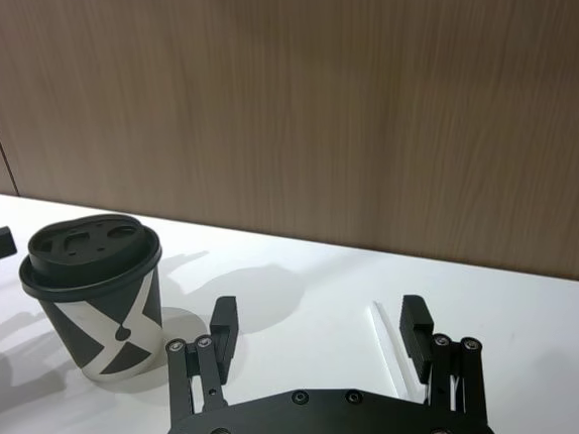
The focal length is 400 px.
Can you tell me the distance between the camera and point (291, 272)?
41.6 centimetres

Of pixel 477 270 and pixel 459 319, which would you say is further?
pixel 477 270

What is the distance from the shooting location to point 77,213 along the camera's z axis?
55.7 cm

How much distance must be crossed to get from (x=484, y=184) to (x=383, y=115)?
4.55 inches

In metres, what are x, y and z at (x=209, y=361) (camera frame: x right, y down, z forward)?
(-0.029, 0.053, 0.143)

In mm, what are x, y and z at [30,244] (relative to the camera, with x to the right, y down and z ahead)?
(-169, 18, 259)

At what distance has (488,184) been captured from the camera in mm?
371

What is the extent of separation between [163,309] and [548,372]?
32.6 cm

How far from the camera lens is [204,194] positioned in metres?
0.489

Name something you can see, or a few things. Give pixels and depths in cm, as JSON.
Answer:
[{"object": "thin white straw", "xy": [382, 338], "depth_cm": 32.7}]

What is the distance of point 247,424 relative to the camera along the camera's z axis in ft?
0.346

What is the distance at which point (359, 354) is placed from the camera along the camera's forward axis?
314 millimetres

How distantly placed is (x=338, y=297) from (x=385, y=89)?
0.198 m

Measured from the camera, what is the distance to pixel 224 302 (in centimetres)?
16.8

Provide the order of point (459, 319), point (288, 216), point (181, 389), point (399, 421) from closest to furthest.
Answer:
point (399, 421) < point (181, 389) < point (459, 319) < point (288, 216)

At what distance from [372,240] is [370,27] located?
0.215 metres

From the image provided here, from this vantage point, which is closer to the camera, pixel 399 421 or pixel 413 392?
pixel 399 421

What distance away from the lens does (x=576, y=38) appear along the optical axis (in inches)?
11.75
